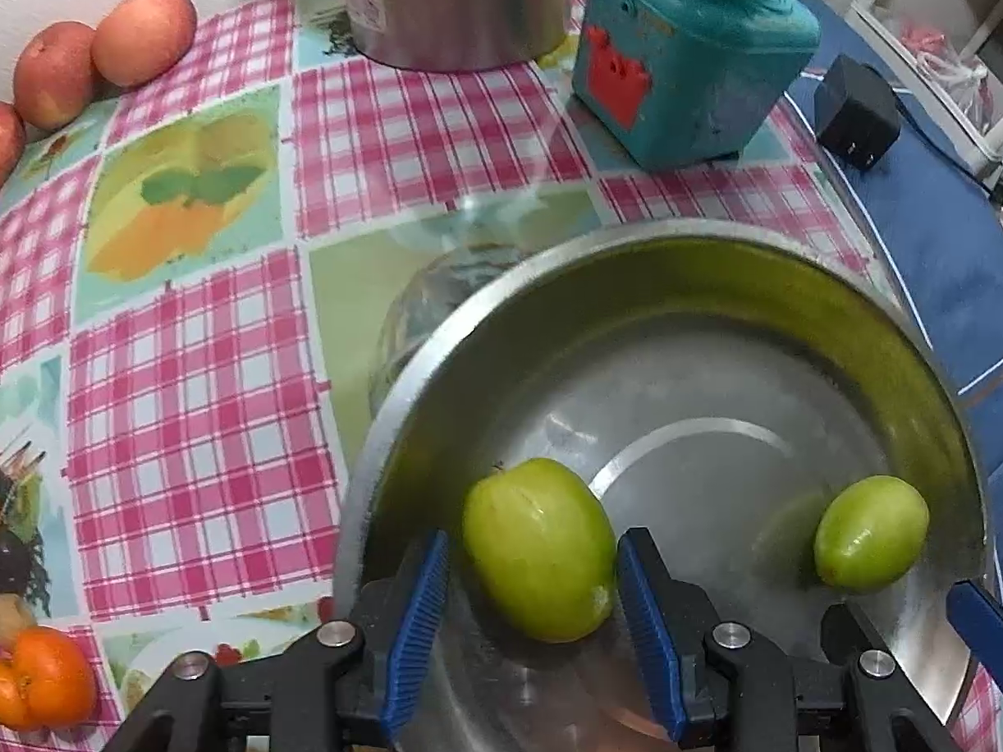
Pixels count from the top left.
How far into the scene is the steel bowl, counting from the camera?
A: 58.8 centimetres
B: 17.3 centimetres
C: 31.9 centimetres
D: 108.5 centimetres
B: 17.3 centimetres

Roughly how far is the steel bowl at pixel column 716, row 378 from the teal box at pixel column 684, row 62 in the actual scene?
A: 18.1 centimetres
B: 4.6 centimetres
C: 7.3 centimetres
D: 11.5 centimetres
D: 11.5 centimetres

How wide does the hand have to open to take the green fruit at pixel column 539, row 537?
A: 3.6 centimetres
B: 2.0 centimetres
A: 3.6 centimetres

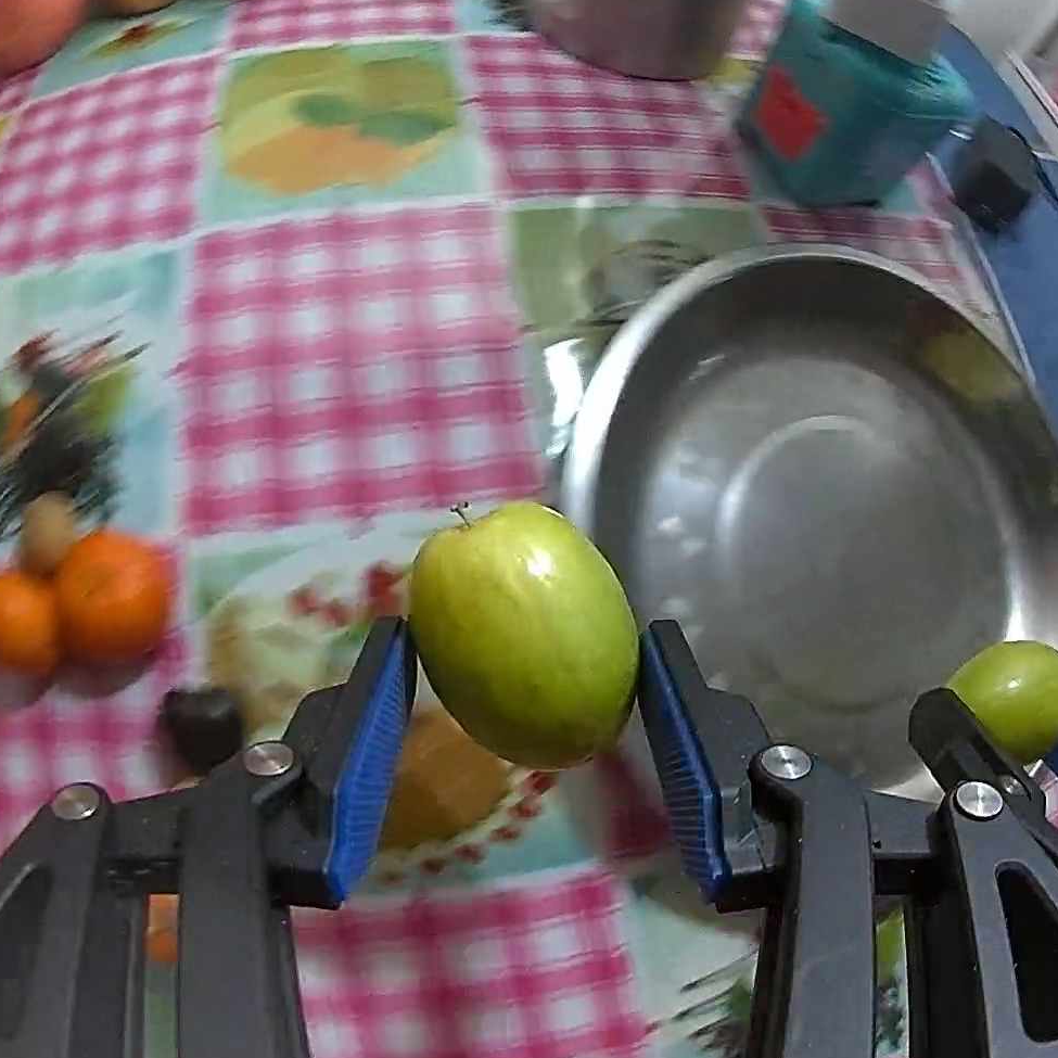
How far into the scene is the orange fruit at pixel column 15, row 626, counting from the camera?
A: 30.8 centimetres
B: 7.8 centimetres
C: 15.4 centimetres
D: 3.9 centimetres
C: 15.4 centimetres

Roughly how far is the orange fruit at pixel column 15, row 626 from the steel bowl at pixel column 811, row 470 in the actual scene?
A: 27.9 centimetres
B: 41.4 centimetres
A: 27.9 centimetres

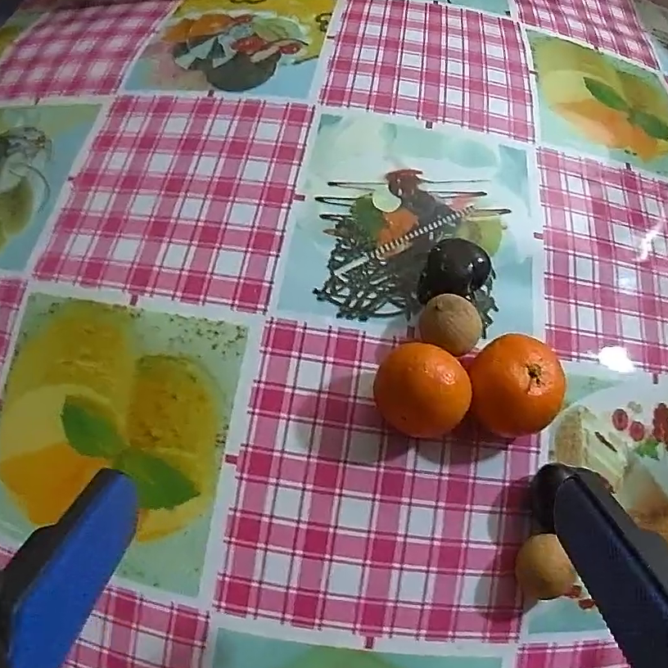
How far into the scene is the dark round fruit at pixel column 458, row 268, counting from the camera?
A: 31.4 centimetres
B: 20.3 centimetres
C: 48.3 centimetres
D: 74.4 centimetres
B: 20.3 centimetres

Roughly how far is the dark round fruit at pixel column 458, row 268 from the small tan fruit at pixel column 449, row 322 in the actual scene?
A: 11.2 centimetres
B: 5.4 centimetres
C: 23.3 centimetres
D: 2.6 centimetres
D: 2.6 centimetres

